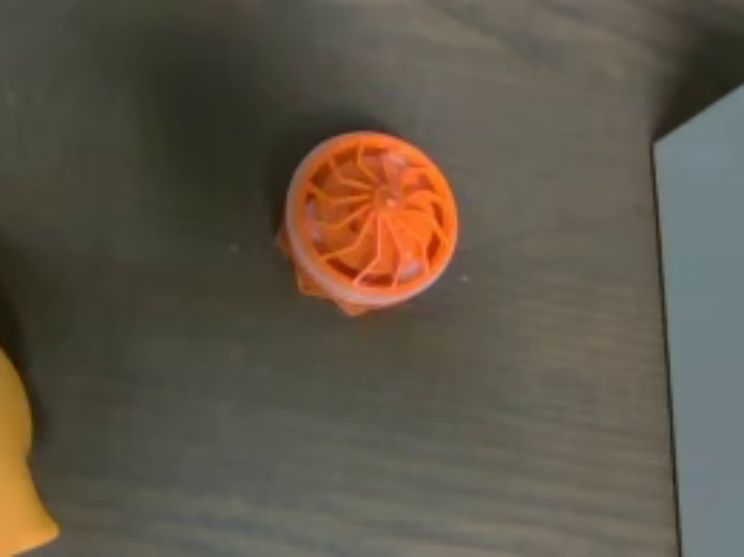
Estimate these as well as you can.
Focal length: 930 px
What would you say the width of the orange toy at (367, 234) is? Answer: Measured across, the orange toy at (367, 234) comes to 5 centimetres.
